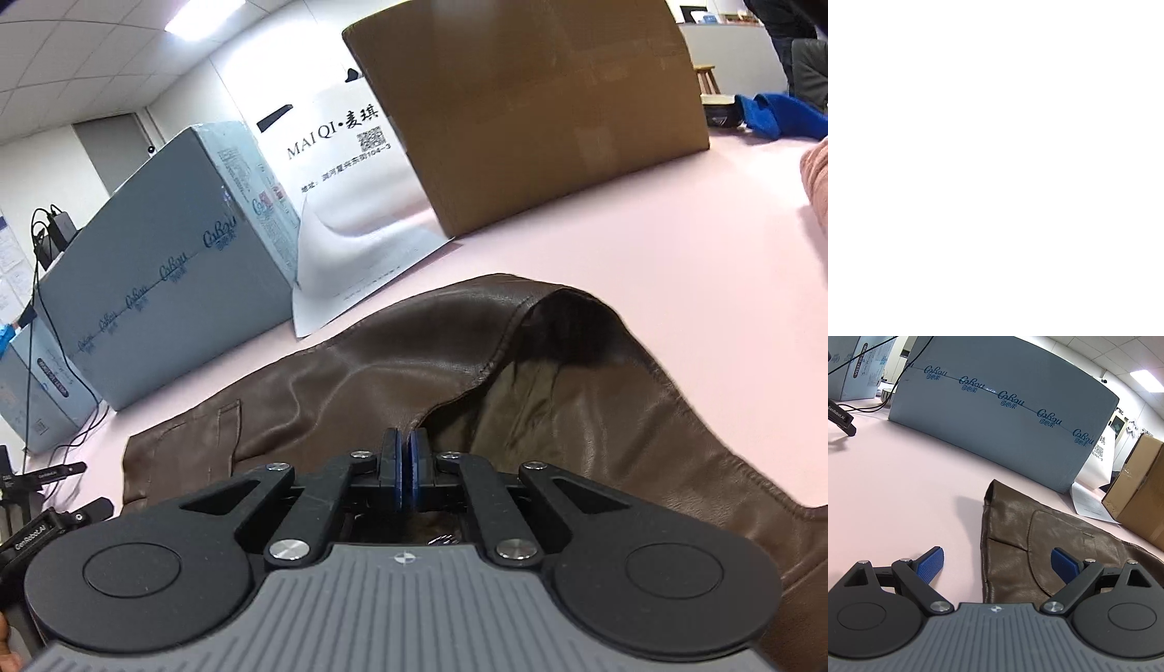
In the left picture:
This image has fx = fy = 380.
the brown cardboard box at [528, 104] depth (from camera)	14.1 in
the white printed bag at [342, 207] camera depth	25.0 in
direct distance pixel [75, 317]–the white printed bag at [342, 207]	20.0 in
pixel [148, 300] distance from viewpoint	18.5 in
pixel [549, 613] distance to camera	1.6 in
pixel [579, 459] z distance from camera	6.5 in
